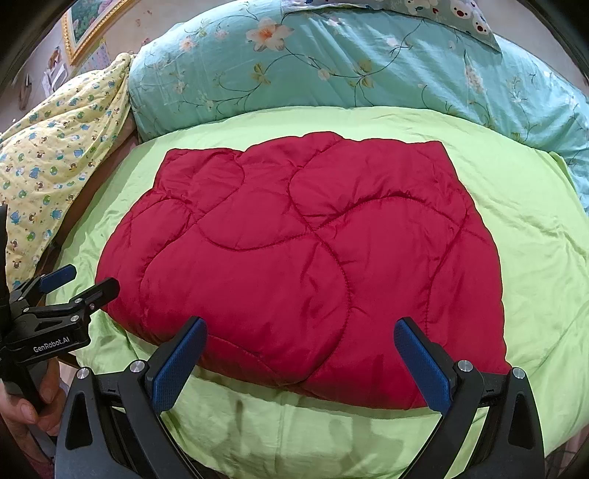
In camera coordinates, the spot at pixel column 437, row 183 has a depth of 20.8 centimeters.
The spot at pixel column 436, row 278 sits 15.7 centimeters from the camera.
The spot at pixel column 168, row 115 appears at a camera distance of 56.3 centimeters.
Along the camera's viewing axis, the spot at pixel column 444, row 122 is 40.3 centimeters out.
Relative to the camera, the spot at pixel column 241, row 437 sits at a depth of 17.7 centimeters.
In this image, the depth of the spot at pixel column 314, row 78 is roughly 44.4 centimeters.
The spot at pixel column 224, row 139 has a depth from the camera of 50.6 centimeters.
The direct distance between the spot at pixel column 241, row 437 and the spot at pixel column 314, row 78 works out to 69.4 centimeters.
